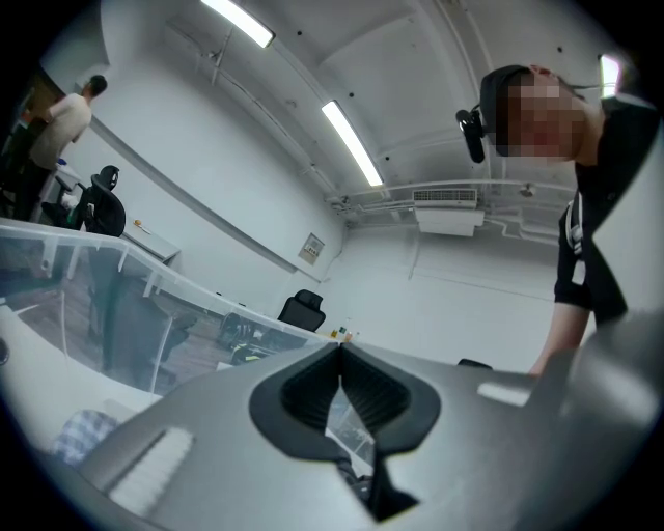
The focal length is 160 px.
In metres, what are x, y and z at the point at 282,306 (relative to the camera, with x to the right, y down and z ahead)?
(-1.090, 0.829, 2.990)

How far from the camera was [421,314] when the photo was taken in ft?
6.945

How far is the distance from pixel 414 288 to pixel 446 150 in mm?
2107

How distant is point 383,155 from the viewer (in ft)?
6.578

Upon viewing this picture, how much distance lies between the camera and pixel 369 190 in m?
2.368

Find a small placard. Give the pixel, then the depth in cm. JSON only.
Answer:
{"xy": [311, 247], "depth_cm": 319.3}

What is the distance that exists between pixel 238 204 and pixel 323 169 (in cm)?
156.8

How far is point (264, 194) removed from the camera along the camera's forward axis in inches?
92.50

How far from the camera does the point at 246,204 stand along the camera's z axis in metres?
2.195

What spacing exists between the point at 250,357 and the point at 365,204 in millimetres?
3155

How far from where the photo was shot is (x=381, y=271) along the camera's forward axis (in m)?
2.847

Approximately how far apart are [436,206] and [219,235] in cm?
325.7

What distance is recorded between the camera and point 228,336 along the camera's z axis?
236mm

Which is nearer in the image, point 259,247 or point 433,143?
point 433,143

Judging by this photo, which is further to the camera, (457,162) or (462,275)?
(462,275)

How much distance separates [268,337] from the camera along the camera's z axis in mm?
284

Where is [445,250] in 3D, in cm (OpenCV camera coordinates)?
(183.3, -25.1, 233.4)

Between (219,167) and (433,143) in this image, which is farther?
(219,167)
